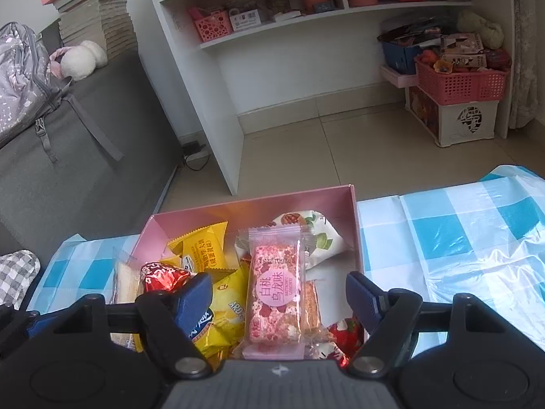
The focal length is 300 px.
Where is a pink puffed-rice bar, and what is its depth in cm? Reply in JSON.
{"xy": [275, 325], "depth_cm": 17.9}
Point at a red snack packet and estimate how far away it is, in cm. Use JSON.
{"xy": [156, 276], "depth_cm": 23.6}
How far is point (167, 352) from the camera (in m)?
0.060
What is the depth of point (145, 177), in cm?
89.1
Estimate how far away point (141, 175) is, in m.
0.863
